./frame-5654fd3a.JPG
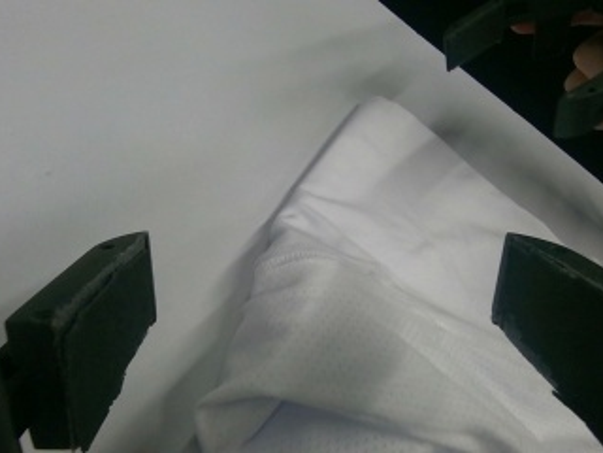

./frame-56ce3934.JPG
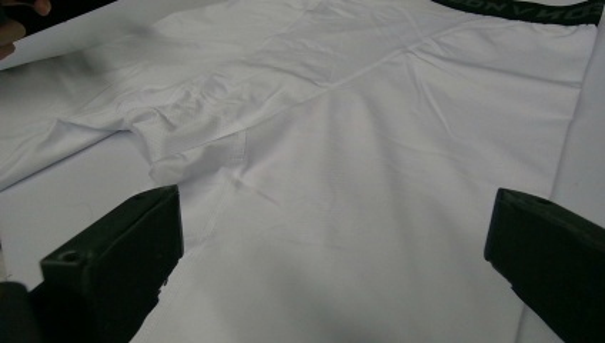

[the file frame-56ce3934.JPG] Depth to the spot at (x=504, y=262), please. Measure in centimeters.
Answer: 8.1cm
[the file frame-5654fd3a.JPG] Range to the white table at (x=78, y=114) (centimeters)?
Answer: 16.1cm
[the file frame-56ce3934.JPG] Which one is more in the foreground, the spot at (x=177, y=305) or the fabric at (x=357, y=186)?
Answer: The spot at (x=177, y=305)
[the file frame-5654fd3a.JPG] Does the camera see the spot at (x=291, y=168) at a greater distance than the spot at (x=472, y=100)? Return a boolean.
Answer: False
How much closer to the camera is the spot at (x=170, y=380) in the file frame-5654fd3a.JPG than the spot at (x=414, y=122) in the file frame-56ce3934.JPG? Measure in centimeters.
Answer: 8.4cm
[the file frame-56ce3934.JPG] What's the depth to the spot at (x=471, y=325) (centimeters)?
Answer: 12.4cm
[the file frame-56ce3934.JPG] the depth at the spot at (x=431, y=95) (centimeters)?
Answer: 21.5cm
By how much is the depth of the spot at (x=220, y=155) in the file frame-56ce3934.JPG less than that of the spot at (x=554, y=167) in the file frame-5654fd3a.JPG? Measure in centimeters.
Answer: 16.2cm
